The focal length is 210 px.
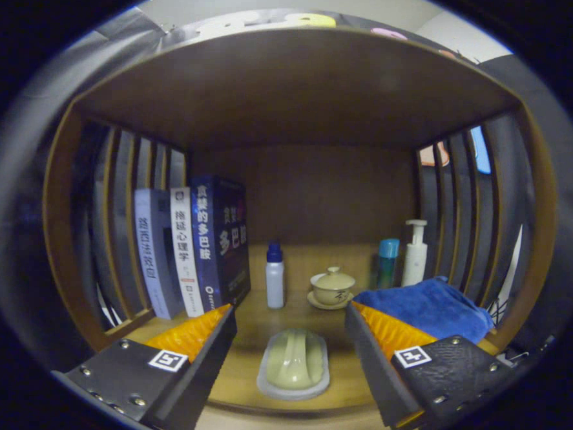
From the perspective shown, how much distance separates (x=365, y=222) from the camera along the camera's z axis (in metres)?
0.441

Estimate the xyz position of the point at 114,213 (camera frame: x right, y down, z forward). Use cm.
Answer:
(-26.3, -0.9, 24.5)

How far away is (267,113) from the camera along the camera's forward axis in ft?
0.943

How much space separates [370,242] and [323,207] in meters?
0.137

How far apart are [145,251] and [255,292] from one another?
9.95 inches

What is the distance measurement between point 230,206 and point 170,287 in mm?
197

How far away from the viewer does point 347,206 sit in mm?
444

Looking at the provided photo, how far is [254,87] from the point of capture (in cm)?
20.8

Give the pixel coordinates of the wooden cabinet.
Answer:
(68,245)

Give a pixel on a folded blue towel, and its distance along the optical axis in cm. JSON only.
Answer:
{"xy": [429, 307], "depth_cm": 21.8}

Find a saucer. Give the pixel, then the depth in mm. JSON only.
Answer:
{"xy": [319, 305], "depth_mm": 339}

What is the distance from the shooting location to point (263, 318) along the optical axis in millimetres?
318

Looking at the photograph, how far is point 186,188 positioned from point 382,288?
0.400 meters

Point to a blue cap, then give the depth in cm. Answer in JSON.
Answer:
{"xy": [274, 255], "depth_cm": 35.9}

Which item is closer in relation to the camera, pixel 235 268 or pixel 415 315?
pixel 415 315

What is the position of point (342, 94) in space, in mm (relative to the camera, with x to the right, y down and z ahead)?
(69, -178, 222)

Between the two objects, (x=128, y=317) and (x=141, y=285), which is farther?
(x=141, y=285)

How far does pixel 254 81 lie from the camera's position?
19.4 centimetres

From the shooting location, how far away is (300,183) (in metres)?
0.451

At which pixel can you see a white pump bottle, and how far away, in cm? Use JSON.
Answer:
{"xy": [416, 252], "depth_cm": 34.4}

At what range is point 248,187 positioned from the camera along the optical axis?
1.507 feet

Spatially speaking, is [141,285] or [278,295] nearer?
[141,285]

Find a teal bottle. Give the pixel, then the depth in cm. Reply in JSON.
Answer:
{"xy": [387, 263], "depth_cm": 35.0}
